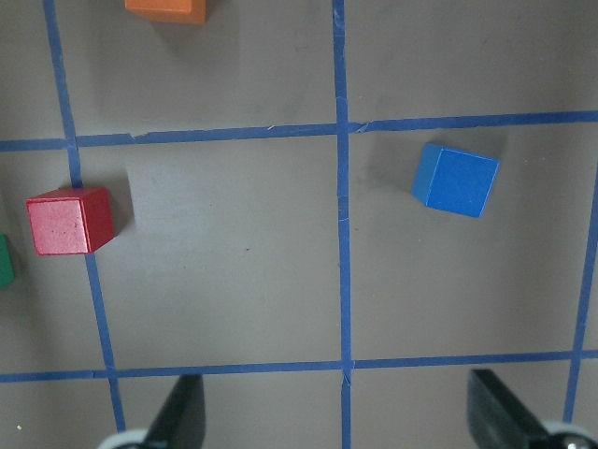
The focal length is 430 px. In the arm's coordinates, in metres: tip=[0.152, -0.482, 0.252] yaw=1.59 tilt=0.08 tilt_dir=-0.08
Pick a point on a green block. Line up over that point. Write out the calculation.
Green block: pixel (7, 275)
Where the gripper would land: (316, 232)
Gap right in the image ≈ -0.298 m
Gap up in the image ≈ -0.034 m
Image right, in the arm's axes = (cos(yaw), sin(yaw)) = (cos(1.59), sin(1.59)) = (-0.019, 1.000)
Image up, in the arm's axes = (-sin(yaw), cos(yaw)) = (-1.000, -0.019)
Move = gap right · image right + gap up · image up = -0.298 · (-0.019, 1.000) + (-0.034) · (-1.000, -0.019) = (0.040, -0.297) m
Goal = tip + move = (0.152, -0.482) + (0.040, -0.297) = (0.192, -0.779) m
Distance to move = √(0.040² + (-0.297)²) = 0.300 m
Lined up before the move (within 0.02 m)? 0.300 ≥ 0.02, so no
